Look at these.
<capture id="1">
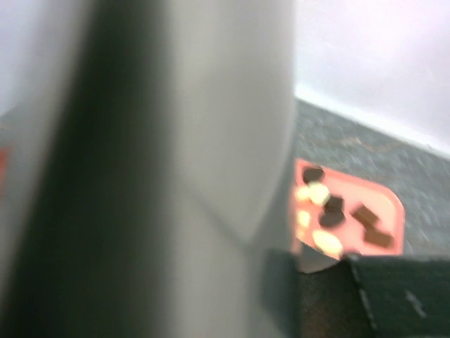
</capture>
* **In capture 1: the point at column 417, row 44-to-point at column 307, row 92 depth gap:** 16.2 centimetres
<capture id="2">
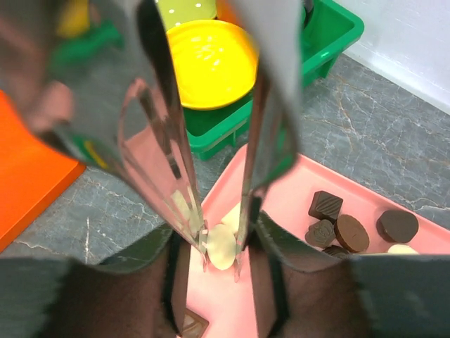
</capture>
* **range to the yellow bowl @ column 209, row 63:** 30.6 centimetres
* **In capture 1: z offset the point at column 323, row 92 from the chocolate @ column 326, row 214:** 15.5 centimetres
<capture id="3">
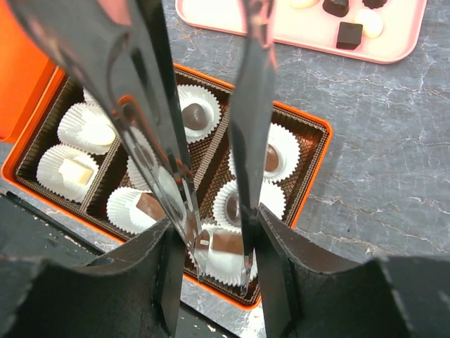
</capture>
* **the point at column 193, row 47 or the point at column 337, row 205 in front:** The point at column 337, row 205
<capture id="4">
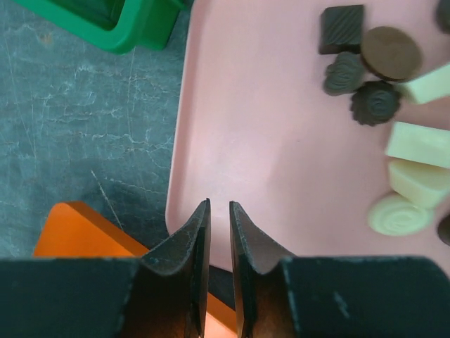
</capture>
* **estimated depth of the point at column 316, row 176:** 19.8 centimetres
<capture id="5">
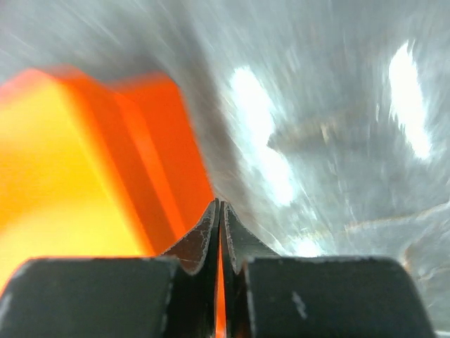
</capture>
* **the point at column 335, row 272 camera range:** 3.5 centimetres
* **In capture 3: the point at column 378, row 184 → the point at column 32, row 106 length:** 46.6 centimetres
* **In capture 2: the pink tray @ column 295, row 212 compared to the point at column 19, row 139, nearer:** The pink tray @ column 295, row 212
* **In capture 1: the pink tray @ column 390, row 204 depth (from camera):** 41.3 centimetres
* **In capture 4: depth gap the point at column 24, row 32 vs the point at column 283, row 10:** 8.4 centimetres
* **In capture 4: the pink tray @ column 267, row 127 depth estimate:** 20.5 centimetres
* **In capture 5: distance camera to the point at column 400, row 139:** 14.4 centimetres
